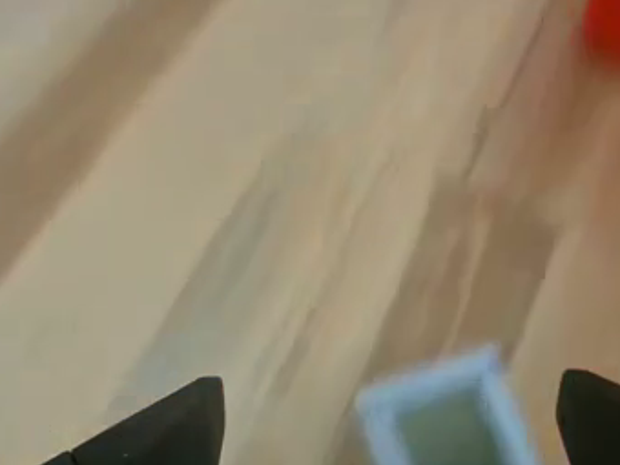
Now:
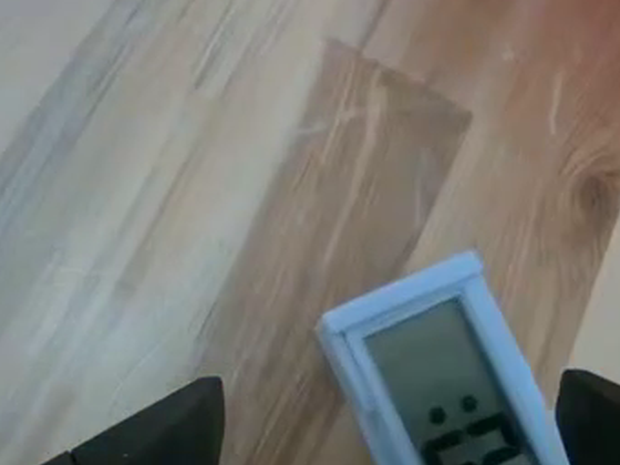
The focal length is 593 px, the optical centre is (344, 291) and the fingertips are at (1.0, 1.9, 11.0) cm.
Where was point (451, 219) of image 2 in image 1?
[548, 320]
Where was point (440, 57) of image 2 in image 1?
[534, 180]
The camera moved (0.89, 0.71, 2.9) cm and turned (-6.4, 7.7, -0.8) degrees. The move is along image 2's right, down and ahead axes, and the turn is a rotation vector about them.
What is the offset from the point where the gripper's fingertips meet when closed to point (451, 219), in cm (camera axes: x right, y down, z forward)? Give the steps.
Same point in image 1: (548, 320)
Lens distortion: small
Without the rotation = (548, 320) rotated by (6.4, -7.7, 0.8) degrees = (462, 256)
Shift in y = 256 - 219 = 37 px
Pixels from centre = 256 - 291 = -35 px
Depth = (focal length * move down - pixels from centre * move ahead) / shift = (593 * 0.71 - (-35) * 2.9) / 37 = (421.03 - (-101.5)) / 37 = 522.53 / 37 = 14.1 cm
Right of the camera = (x - centre x) * depth / focal length = (451 - 344) * 14.1 / 593 = 2.5 cm
Down from the camera = (y - centre y) * depth / focal length = (219 - 291) * 14.1 / 593 = -1.7 cm
From the fingertips = (right, down, depth) - fingertips = (2.5, -1.7, 14.1) - (1.0, 1.9, 11.0) = (1.5, -3.6, 3.1) cm
Would closing now pinch that exact spot? no
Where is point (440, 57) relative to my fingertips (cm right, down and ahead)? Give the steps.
Same point in image 1: (534, 180)
Lens distortion: small
Without the rotation = (534, 180) rotated by (6.4, -7.7, 0.8) degrees = (455, 117)
Shift in y = 117 - 57 = 60 px
Pixels from centre = 117 - 291 = -174 px
Depth = (focal length * move down - pixels from centre * move ahead) / shift = (593 * 0.71 - (-174) * 2.9) / 60 = (421.03 - (-504.6)) / 60 = 925.63 / 60 = 15.4 cm
Right of the camera = (x - centre x) * depth / focal length = (440 - 344) * 15.4 / 593 = 2.5 cm
Down from the camera = (y - centre y) * depth / focal length = (57 - 291) * 15.4 / 593 = -6.1 cm
From the fingertips = (right, down, depth) - fingertips = (2.5, -6.1, 15.4) - (1.0, 1.9, 11.0) = (1.5, -8.0, 4.4) cm
Would closing now pinch that exact spot? no
